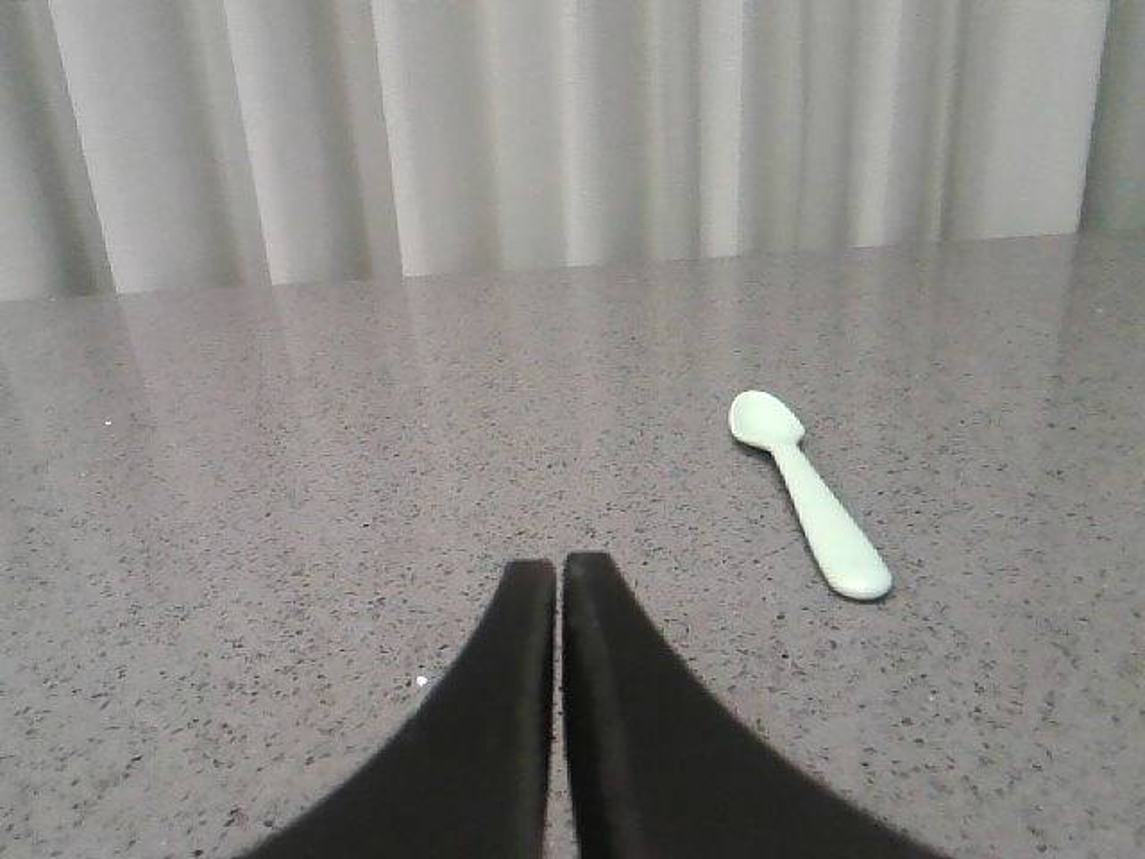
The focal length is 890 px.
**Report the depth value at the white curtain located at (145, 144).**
0.762 meters

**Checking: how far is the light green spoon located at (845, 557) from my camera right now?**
0.323 meters

